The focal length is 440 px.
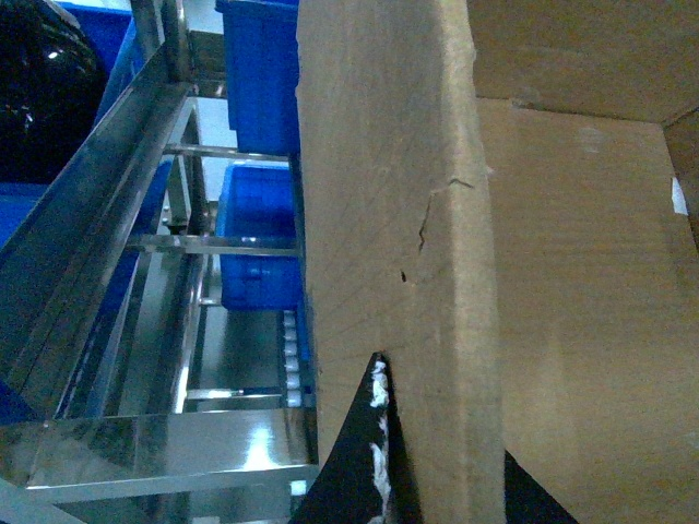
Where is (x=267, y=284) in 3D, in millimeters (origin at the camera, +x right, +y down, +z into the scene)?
(-196, 27, 932)

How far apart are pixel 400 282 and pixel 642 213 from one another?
312 millimetres

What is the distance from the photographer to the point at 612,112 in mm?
323

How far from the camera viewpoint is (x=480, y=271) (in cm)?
6.0

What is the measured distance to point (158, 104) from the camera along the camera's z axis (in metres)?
0.683

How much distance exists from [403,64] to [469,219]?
35 millimetres

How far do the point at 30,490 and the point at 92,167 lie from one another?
0.318 metres

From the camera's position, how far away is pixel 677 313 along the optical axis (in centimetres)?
29.9

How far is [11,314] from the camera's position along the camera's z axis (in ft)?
1.025

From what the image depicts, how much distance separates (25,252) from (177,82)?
545mm

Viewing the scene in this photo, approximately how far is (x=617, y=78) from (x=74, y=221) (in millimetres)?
459

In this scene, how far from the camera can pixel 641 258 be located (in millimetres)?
305

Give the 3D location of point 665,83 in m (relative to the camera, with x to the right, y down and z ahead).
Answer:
(0.204, -0.126, 0.293)

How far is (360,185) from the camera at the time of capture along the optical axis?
4.18 inches

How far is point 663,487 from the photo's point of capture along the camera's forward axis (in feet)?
0.872

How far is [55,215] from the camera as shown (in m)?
0.382

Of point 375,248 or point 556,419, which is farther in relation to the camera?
point 556,419

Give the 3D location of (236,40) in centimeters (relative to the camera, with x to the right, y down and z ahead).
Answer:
(-12.9, -24.3, 46.0)

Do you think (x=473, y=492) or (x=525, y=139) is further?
(x=525, y=139)

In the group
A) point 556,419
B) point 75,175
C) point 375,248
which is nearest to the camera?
point 375,248

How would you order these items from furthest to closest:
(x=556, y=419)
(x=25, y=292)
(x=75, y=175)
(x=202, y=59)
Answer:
1. (x=202, y=59)
2. (x=75, y=175)
3. (x=25, y=292)
4. (x=556, y=419)

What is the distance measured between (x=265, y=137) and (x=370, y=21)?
0.507 meters

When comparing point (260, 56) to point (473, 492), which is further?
point (260, 56)
